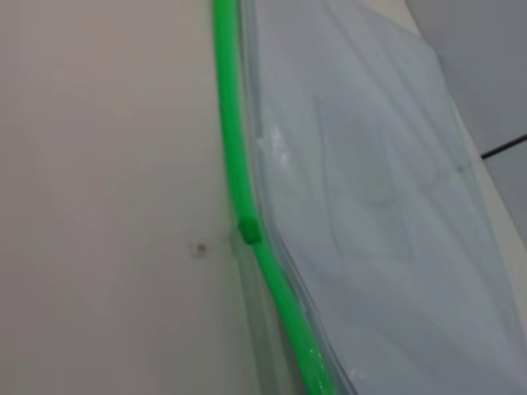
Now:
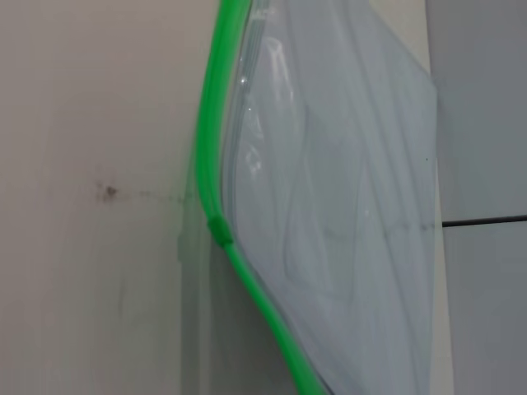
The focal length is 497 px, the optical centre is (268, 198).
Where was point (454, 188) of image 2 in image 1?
[479, 120]
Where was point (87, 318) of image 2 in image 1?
[229, 358]
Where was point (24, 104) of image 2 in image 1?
[111, 202]
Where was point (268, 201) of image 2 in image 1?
[326, 200]
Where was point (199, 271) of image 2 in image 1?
[297, 283]
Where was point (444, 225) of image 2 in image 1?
[483, 156]
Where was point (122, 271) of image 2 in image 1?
[238, 308]
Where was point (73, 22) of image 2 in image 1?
[118, 118]
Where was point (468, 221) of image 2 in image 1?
[505, 145]
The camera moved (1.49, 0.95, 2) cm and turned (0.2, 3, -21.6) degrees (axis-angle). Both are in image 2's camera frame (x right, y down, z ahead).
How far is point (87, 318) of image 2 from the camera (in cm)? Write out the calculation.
Same point in image 1: (229, 358)
Lens distortion: small
Corrected for the turn = (229, 358) rotated by (-0.2, -3, 21.6) degrees = (146, 331)
Parallax in x = 146 − 87 = 59 px
Pixels from centre = 146 − 268 = -122 px
Depth = (focal length × move right − pixels from centre × move ahead) / parallax = (497 × 1.49 − (-122) × 2) / 59 = (740.53 − (-244)) / 59 = 984.53 / 59 = 16.7 cm
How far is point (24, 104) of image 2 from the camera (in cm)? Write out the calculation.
Same point in image 1: (111, 202)
Lens distortion: small
Corrected for the turn = (111, 202) rotated by (-0.2, -3, 21.6) degrees = (92, 140)
Parallax in x = 92 − 24 = 68 px
Pixels from centre = 92 − 268 = -176 px
Depth = (focal length × move right − pixels from centre × move ahead) / parallax = (497 × 1.49 − (-176) × 2) / 68 = (740.53 − (-352)) / 68 = 1092.53 / 68 = 16.1 cm
